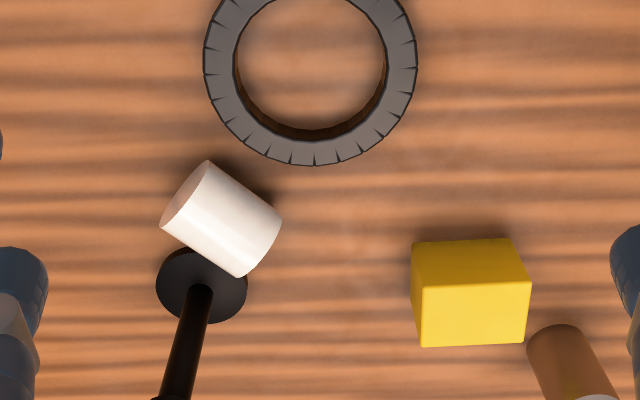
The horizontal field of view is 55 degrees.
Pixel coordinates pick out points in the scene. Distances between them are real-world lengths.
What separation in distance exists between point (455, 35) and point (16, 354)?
255mm

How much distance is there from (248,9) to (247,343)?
225mm

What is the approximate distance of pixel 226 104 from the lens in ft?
1.007

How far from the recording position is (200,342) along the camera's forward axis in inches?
13.08

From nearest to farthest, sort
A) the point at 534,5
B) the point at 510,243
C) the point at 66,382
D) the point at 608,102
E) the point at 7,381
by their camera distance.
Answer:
1. the point at 7,381
2. the point at 534,5
3. the point at 608,102
4. the point at 510,243
5. the point at 66,382

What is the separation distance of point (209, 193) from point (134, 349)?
0.161 m

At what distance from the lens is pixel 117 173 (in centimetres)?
34.4

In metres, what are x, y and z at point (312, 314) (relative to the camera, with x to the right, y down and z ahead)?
(-0.005, 0.075, 0.397)

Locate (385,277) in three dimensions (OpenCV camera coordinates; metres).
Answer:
(0.041, 0.049, 0.383)

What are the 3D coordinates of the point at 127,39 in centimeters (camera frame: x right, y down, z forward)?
(-9.7, -8.1, 30.6)

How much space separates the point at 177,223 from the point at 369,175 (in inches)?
4.34

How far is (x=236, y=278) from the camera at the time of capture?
0.371m

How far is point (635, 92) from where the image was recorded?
1.060 ft

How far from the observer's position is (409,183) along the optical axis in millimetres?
349

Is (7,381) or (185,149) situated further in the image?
(185,149)

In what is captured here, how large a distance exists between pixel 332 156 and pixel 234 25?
0.273 ft

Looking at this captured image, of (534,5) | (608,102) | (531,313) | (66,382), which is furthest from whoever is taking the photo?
(66,382)

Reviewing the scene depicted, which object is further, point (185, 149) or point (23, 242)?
point (23, 242)

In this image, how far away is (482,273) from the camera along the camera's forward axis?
1.110ft

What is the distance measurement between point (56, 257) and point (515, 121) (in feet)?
0.923

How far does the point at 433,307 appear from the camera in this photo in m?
0.338

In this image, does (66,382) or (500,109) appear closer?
(500,109)

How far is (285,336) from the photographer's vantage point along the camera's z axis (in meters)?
0.407
